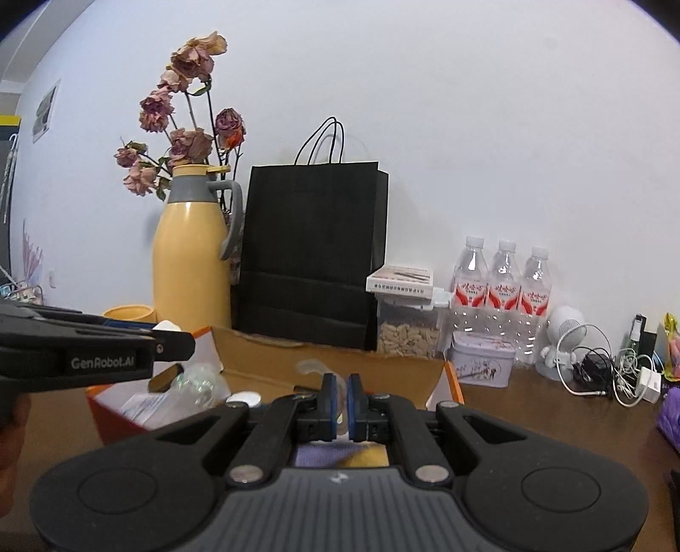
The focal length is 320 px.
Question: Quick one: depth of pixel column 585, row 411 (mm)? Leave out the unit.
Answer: 361

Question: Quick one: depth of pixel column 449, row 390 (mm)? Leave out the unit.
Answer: 312

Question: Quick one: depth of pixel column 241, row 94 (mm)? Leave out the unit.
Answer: 613

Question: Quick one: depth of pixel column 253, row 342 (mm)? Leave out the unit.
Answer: 413

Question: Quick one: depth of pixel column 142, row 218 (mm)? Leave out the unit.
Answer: 790

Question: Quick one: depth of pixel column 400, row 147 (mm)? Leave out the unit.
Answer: 547

